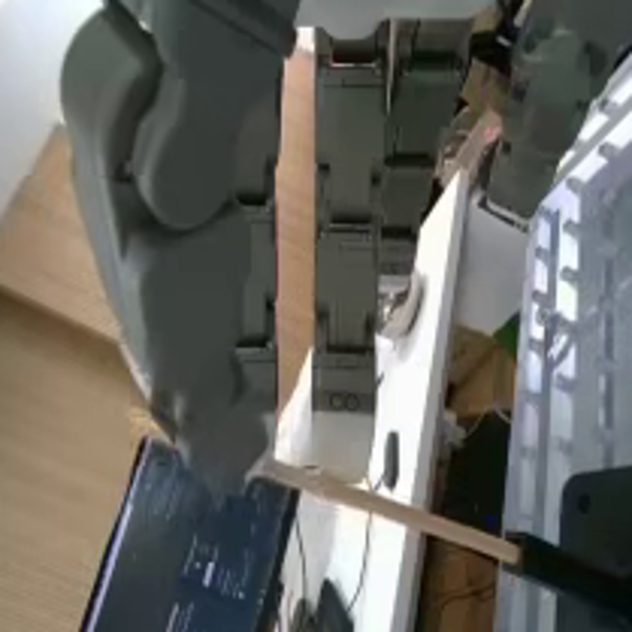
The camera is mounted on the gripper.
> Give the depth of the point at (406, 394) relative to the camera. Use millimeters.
About 614 mm.
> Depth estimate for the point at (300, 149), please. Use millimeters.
About 3010 mm from the camera.
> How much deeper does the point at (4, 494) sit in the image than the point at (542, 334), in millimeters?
1991 mm farther.
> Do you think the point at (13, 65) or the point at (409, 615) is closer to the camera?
Going with the point at (409, 615).
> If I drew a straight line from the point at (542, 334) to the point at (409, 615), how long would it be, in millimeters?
It's about 340 mm.
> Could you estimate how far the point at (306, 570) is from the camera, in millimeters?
That's 903 mm.
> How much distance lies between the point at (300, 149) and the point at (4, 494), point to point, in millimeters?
Looks like 2373 mm.
